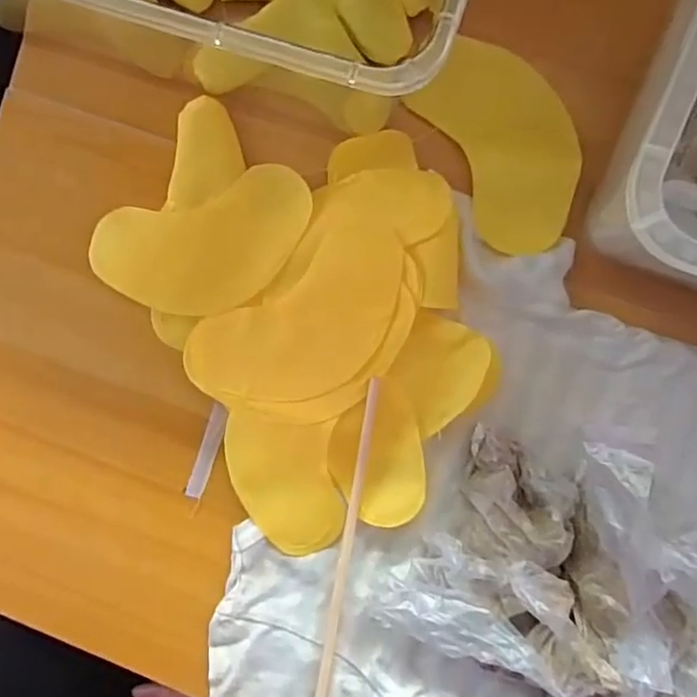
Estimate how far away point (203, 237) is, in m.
0.330
